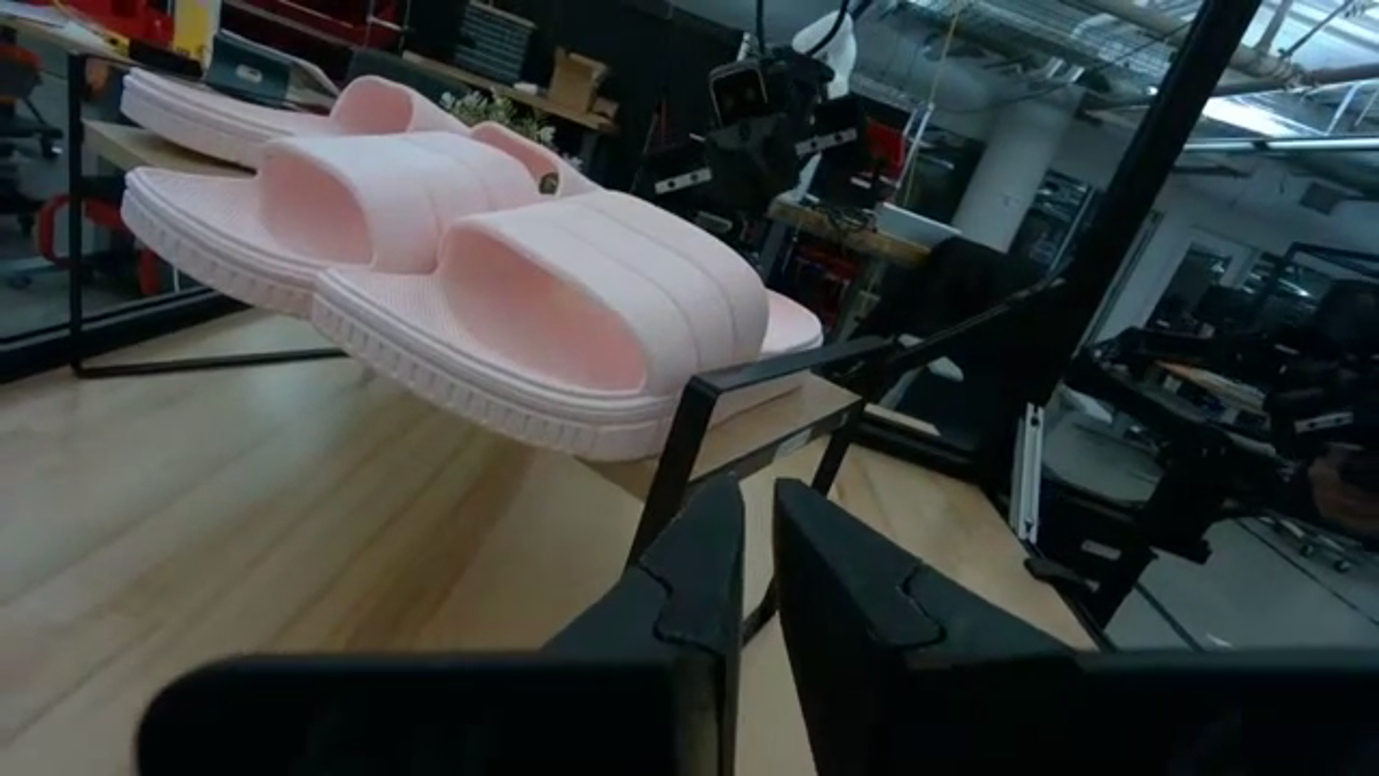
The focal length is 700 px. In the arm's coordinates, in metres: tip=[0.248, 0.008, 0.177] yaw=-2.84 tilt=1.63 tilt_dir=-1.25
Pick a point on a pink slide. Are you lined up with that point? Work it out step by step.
Pink slide: pixel (587, 300)
Going straight down, the gripper lands: below the image
Offset right in the image ~ -0.045 m
Offset up in the image ~ 0.097 m
Image right, in the arm's axes = (cos(yaw), sin(yaw)) = (cos(-2.84), sin(-2.84)) = (-0.955, -0.297)
Image up, in the arm's axes = (-sin(yaw), cos(yaw)) = (0.297, -0.955)
Move = offset right * image right + offset up * image up = -0.045 * (-0.955, -0.297) + 0.097 * (0.297, -0.955) = (0.072, -0.079) m
Target = tip + move = (0.248, 0.008) + (0.072, -0.079) = (0.320, -0.071) m
Length of the move = sqrt(0.072**2 + (-0.079)**2) = 0.107 m
Lined up (within 0.02 m)? 0.107 >= 0.02, so no
